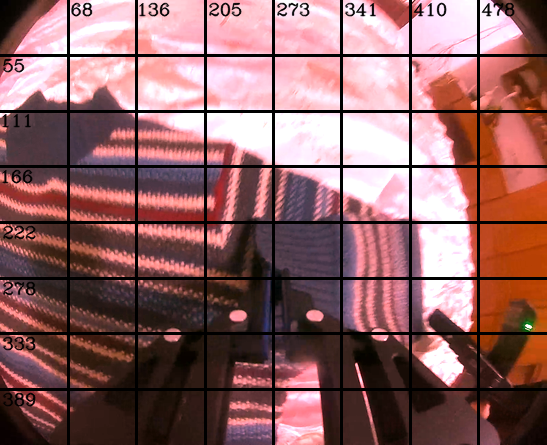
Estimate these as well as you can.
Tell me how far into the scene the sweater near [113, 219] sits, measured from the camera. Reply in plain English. Around 117 mm.
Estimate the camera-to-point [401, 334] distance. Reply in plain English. Looks like 190 mm.
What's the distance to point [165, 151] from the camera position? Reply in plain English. Roughly 145 mm from the viewpoint.
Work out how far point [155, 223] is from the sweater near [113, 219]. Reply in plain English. About 34 mm apart.
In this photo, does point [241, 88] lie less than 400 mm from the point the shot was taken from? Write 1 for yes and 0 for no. 1
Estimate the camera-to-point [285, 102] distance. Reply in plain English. 216 mm from the camera.
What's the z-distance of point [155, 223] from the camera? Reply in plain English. I'd say 131 mm.
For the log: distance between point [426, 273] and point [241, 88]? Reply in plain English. That's roughly 339 mm.
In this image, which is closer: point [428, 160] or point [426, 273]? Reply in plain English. The nearer one is point [426, 273].
